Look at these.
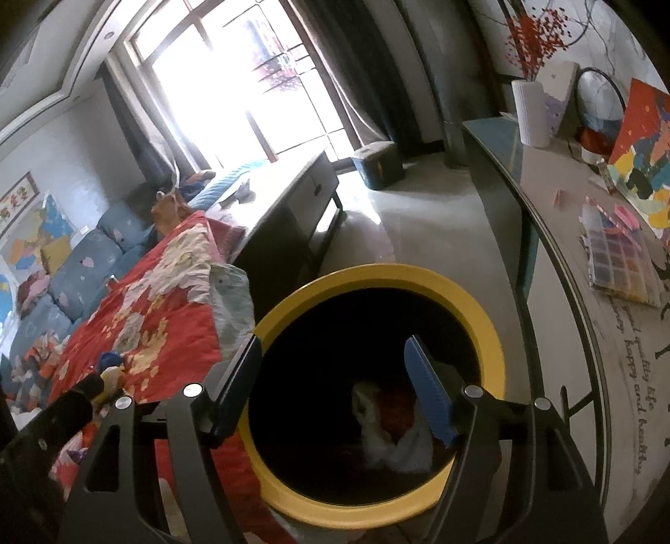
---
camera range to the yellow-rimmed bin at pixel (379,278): 28.4 cm.
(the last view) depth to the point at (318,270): 121.0 cm.
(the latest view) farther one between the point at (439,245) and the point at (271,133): The point at (271,133).
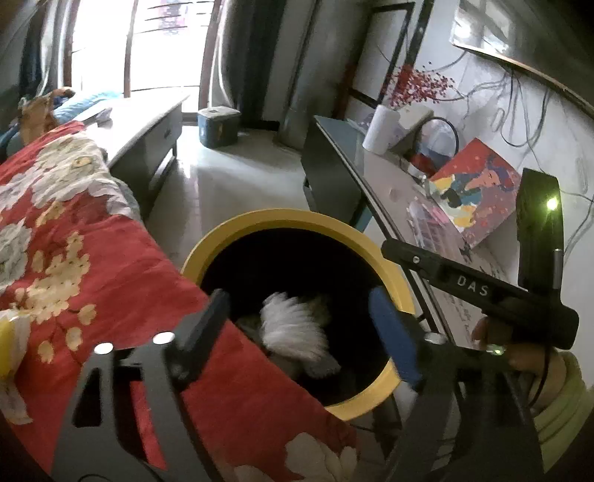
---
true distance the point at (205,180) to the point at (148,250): 116.1 cm.
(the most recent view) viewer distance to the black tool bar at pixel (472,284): 10.0 cm.
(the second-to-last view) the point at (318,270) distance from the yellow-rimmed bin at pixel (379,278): 93.3 cm.
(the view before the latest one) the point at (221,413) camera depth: 6.8 cm.
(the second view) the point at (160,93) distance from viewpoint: 154.1 cm.
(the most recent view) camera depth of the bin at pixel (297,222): 31.7 cm.
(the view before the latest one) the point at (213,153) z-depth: 230.7 cm.
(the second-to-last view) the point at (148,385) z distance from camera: 20.5 cm.
